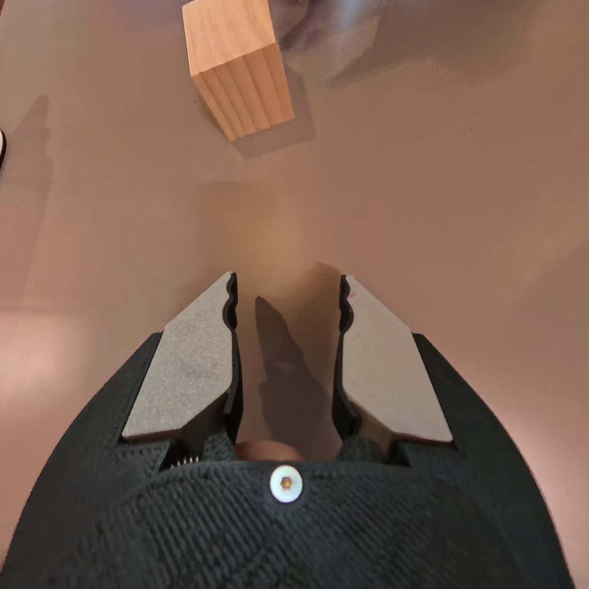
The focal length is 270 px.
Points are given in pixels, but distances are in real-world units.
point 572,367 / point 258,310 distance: 17 cm
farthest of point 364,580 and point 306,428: point 306,428
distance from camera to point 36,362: 20 cm
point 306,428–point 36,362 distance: 21 cm
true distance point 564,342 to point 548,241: 5 cm
